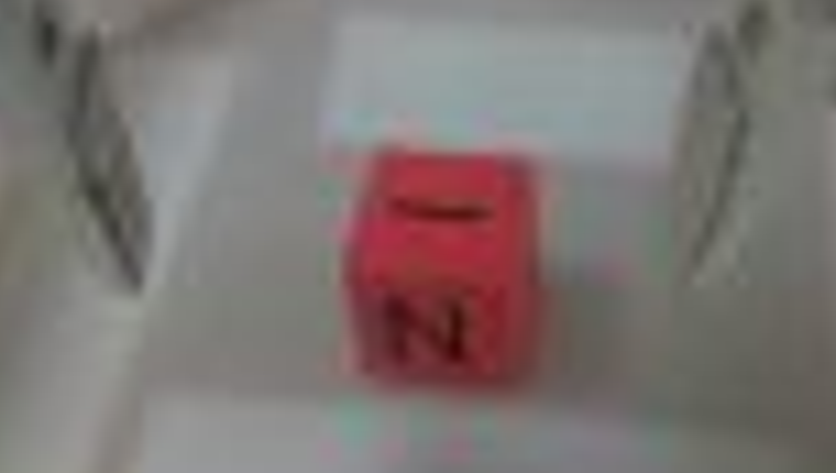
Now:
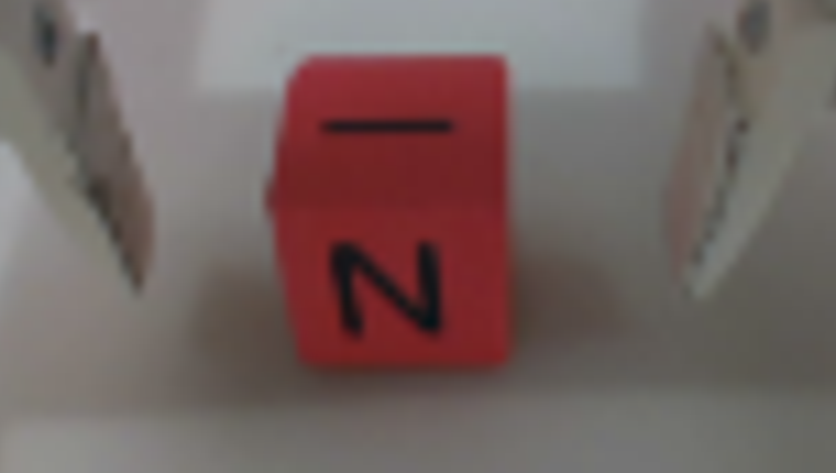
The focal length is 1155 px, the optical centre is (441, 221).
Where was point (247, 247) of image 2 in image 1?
[335, 274]
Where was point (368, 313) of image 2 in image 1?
[412, 346]
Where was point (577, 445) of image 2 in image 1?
[561, 461]
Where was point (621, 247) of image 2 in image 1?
[626, 304]
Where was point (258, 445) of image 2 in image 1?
[325, 433]
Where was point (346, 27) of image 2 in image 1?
[437, 90]
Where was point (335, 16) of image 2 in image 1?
[430, 79]
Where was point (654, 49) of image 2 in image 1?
[687, 132]
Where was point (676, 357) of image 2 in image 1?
[651, 400]
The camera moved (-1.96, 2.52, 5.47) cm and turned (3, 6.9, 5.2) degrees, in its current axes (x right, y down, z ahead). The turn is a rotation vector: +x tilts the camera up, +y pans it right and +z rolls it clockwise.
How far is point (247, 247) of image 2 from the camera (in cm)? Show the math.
In image 1: (335, 274)
Lens distortion: small
Corrected for the turn = (335, 274) rotated by (-3, -6.9, -5.2) degrees = (200, 352)
Disparity in y = 352 − 247 = 105 px
Pixels from centre = 352 − 221 = 131 px
Depth = (focal length × move down − pixels from centre × move ahead) ÷ disparity = (1155 × 2.52 − 131 × 5.47) ÷ 105 = (2910.6 − 716.57) ÷ 105 = 2194.03 ÷ 105 = 20.9 cm
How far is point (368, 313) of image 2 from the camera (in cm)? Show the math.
In image 1: (412, 346)
Lens distortion: small
Corrected for the turn = (412, 346) rotated by (-3, -6.9, -5.2) degrees = (286, 418)
Disparity in y = 418 − 313 = 105 px
Pixels from centre = 418 − 221 = 197 px
Depth = (focal length × move down − pixels from centre × move ahead) ÷ disparity = (1155 × 2.52 − 197 × 5.47) ÷ 105 = (2910.6 − 1077.59) ÷ 105 = 1833.01 ÷ 105 = 17.5 cm
